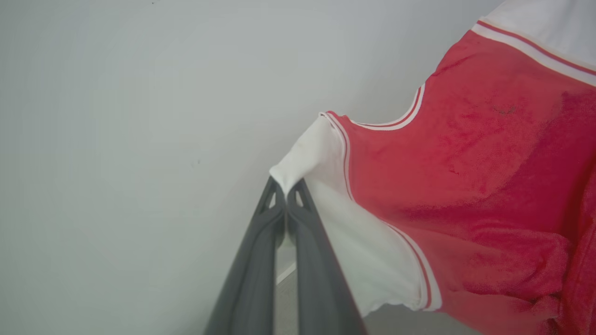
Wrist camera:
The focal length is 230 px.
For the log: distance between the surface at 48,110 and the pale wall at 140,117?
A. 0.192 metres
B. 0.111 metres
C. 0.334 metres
B
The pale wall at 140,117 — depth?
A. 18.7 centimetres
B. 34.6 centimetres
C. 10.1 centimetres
B
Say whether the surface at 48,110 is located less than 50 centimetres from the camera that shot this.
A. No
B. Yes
B
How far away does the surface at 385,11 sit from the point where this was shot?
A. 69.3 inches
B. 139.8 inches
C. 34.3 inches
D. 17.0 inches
D
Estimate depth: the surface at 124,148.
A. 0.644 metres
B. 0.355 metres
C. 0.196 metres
B
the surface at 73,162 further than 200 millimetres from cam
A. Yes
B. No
A
